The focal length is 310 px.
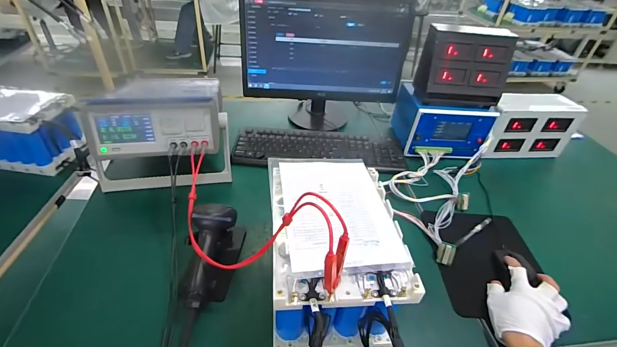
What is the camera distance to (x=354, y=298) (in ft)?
1.185

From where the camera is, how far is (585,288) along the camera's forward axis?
3.400 ft

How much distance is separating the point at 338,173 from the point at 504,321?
0.331m

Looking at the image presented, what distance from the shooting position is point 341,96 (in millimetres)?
888

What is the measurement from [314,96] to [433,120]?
327 millimetres

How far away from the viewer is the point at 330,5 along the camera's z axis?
773 millimetres

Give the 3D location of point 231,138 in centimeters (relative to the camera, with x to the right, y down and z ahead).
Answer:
(-21.0, -9.5, 85.7)

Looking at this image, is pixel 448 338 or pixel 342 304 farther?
pixel 448 338

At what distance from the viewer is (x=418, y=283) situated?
0.368 m

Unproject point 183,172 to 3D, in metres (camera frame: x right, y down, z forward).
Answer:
(-0.223, -0.001, 0.562)

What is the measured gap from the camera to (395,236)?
1.384 feet

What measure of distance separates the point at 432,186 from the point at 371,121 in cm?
30.3

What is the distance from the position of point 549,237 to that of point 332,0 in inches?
40.98

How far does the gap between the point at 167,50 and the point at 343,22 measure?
2.094 meters

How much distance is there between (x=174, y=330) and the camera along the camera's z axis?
1.466 ft

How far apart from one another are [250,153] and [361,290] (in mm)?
482

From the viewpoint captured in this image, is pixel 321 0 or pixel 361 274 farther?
pixel 321 0

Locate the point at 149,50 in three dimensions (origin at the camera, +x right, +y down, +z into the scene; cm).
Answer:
(-119.3, -92.1, 234.7)

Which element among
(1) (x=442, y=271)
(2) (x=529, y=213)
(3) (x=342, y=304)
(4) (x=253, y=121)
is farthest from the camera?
(2) (x=529, y=213)

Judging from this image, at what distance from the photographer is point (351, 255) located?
15.61 inches

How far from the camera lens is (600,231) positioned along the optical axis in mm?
948

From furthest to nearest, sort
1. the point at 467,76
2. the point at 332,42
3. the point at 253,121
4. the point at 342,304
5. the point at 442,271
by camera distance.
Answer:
the point at 253,121 > the point at 332,42 > the point at 467,76 > the point at 442,271 > the point at 342,304

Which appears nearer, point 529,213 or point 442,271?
point 442,271
